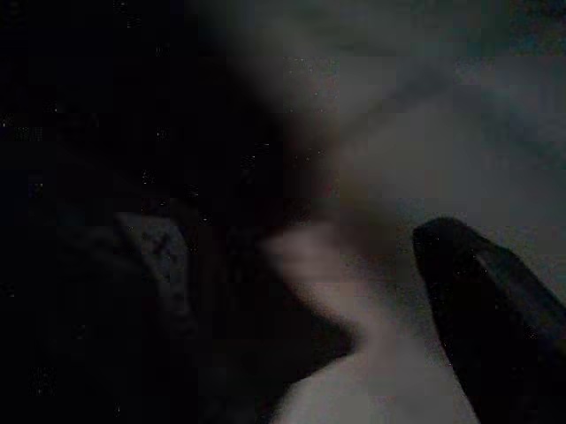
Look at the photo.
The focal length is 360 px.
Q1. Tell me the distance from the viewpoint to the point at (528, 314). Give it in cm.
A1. 5.9 centimeters

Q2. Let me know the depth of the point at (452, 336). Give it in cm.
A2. 7.8 centimeters

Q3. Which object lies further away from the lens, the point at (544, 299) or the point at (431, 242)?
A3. the point at (431, 242)

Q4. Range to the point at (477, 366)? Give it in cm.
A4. 7.0 centimeters

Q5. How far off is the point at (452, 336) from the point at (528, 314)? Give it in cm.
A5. 2.2 centimeters

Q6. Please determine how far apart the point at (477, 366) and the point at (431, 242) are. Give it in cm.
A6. 2.9 centimeters

